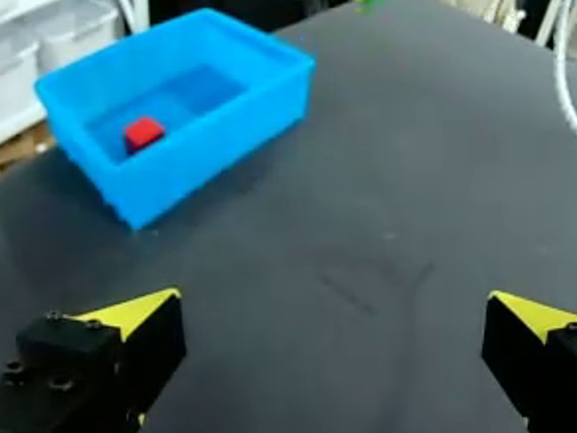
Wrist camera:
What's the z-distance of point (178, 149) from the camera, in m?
0.309 m
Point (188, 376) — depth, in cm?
25.4 cm
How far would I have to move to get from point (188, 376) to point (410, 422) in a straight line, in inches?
5.7 in
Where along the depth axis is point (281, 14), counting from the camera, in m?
1.173 m
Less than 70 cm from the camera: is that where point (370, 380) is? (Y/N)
Y
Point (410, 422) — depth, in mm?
242 mm
